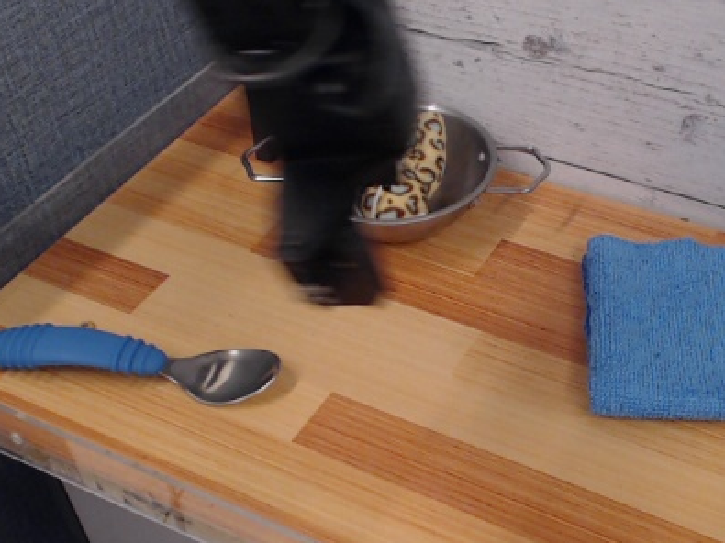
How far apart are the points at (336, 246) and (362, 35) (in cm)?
6.9
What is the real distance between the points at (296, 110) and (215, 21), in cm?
3.8
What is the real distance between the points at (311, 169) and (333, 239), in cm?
2.3
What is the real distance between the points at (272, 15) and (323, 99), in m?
0.034
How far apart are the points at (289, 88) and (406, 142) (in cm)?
4.1
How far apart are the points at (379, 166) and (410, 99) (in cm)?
7.7
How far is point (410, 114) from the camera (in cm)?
35.2
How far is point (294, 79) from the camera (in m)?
0.325
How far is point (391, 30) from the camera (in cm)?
33.4
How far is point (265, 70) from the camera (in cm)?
31.4
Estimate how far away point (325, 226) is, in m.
0.357
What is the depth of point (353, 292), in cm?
39.7
